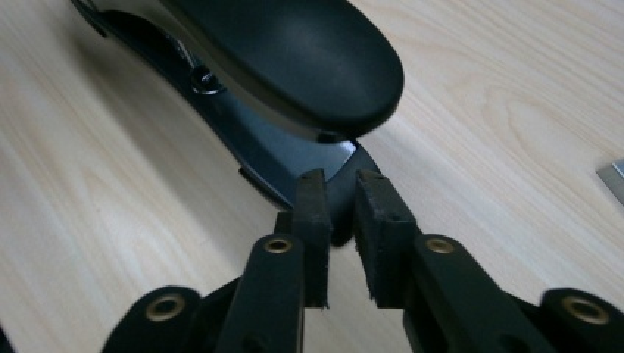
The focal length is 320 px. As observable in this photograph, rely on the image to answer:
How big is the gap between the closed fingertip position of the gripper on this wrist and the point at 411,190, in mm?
63

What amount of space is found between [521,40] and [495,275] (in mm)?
141

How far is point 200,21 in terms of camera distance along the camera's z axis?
0.081m

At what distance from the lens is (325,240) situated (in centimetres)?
7.4

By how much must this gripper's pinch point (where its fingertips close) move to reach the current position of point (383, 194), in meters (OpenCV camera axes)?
(0.011, -0.001, -0.026)

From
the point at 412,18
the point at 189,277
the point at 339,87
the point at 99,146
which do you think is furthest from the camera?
the point at 412,18

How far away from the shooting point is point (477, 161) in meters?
0.165

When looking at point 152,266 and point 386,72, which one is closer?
point 386,72

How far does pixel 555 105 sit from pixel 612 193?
53 mm

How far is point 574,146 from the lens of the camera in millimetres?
167

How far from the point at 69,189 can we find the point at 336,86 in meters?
0.159

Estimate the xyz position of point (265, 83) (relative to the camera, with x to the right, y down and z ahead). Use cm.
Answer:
(-1.1, -2.3, 7.8)

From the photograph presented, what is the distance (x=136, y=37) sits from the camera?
174 millimetres

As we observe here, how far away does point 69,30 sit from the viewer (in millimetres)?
199

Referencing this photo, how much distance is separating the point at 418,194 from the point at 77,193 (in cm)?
17.3

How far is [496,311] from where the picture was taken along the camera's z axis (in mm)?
52

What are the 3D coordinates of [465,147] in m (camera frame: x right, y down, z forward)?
(0.081, -0.015, 0.167)

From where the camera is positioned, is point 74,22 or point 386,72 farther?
point 74,22

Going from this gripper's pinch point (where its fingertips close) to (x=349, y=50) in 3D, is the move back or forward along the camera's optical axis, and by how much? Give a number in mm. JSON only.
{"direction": "back", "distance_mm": 33}

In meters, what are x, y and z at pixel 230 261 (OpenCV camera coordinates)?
(-0.038, 0.040, 0.150)

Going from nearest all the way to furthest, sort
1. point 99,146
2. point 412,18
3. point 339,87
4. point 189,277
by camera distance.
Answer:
point 339,87 → point 189,277 → point 99,146 → point 412,18

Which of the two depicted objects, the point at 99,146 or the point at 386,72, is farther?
the point at 99,146

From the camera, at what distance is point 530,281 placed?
14.5cm

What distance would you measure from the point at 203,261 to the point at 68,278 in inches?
2.51

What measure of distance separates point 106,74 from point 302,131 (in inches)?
6.44

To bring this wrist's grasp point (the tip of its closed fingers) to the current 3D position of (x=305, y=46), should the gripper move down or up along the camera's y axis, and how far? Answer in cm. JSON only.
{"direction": "up", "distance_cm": 3.9}

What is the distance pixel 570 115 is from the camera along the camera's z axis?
17.3cm
